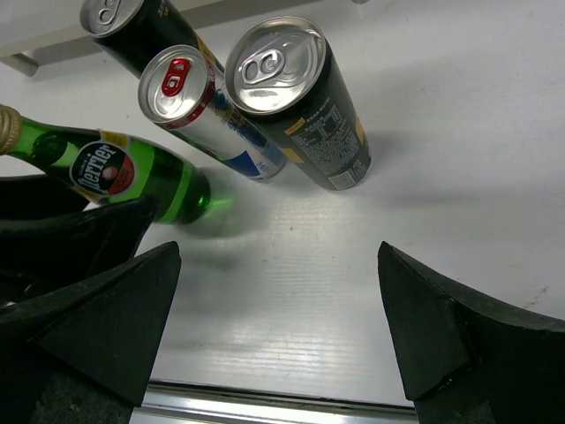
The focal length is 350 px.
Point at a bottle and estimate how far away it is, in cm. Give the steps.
Pixel: (109, 167)
Edge pixels: (90, 199), (110, 133)
Apparent span = √((110 − 90)² + (199 − 133)²) = 69 px
Physical span ≈ 5.0 cm
Depth = focal length × physical span ÷ apparent span = 350 × 5.0 ÷ 69 = 25.4 cm
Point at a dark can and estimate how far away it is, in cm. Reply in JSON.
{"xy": [285, 83], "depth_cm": 16.7}
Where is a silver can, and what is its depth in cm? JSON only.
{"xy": [181, 93], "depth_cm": 20.6}
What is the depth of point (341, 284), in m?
0.285
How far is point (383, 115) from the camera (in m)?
0.297
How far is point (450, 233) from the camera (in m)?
0.263
